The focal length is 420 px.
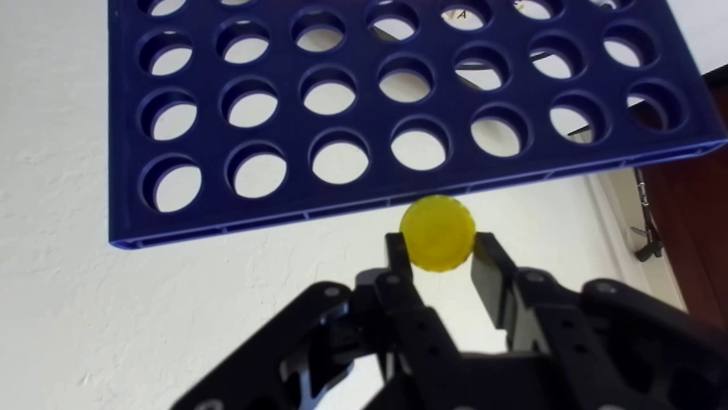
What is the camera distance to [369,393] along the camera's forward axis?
36.5cm

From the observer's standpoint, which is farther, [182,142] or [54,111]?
[54,111]

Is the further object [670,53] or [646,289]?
[646,289]

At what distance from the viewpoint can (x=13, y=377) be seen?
0.664 ft

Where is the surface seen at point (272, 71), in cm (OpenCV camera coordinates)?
(-4.2, -6.1, 18.6)

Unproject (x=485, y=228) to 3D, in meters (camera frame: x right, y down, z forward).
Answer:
(0.186, 0.031, 0.655)

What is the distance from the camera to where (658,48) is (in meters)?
0.186

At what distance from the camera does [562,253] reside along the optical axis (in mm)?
889

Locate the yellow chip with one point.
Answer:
(437, 232)

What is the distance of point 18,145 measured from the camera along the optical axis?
234 mm

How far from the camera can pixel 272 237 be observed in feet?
1.120

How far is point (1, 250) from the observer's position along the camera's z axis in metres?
0.215

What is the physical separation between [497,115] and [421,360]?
0.439ft

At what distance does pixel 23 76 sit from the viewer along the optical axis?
24.5 centimetres

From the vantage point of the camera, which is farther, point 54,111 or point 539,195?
point 539,195

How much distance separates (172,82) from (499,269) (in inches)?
6.20

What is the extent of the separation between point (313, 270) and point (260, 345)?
0.267m

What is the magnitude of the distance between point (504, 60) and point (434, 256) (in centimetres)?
9.5
